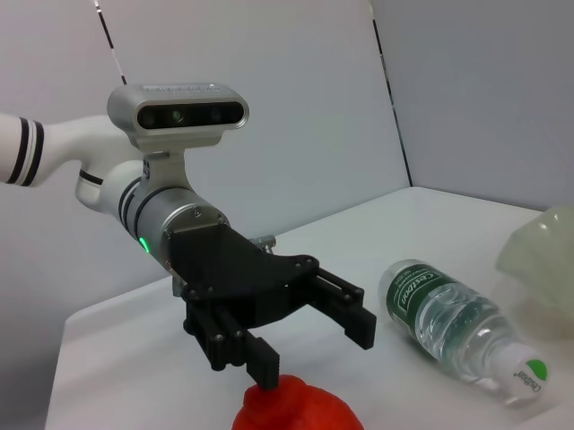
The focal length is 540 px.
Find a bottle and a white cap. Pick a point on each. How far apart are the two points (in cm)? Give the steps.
Bottle: at (455, 322), depth: about 39.1 cm
White cap: at (518, 367), depth: about 34.0 cm
Offset in the image plane: about 3.0 cm
Depth offset = 39.1 - 34.0 = 5.1 cm
Total distance = sqrt(offset in the image plane^2 + depth offset^2) = sqrt(3.0^2 + 5.1^2) = 5.9 cm
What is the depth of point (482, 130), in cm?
72.1
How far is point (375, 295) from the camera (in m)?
0.577
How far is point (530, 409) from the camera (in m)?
0.356
